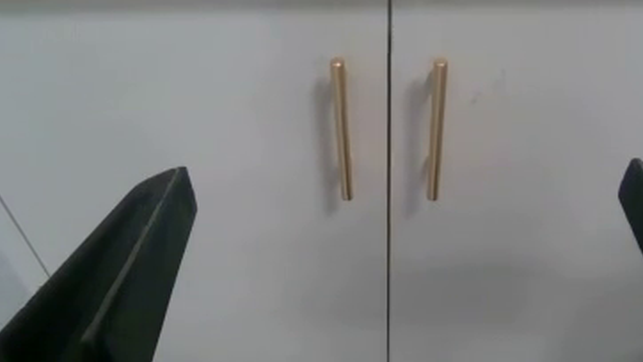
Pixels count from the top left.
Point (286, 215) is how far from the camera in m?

0.562

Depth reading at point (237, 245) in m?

0.594

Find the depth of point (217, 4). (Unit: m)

0.420

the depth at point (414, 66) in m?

0.447

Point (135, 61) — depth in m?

0.455

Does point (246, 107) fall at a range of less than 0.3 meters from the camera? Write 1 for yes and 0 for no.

0

